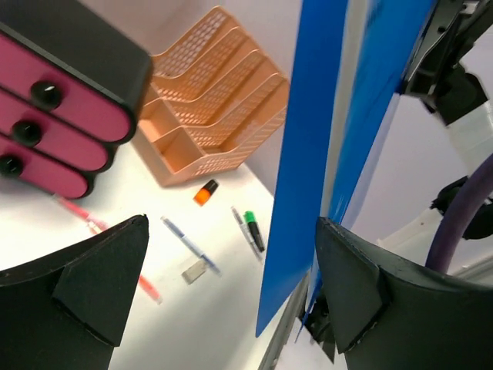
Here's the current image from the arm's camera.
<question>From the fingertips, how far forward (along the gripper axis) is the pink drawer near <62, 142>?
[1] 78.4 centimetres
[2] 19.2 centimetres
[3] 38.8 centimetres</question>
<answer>2</answer>
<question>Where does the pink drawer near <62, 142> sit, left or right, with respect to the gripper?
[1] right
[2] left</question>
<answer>2</answer>
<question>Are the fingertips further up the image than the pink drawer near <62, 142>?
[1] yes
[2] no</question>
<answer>2</answer>
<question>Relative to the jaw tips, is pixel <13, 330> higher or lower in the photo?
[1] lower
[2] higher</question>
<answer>1</answer>
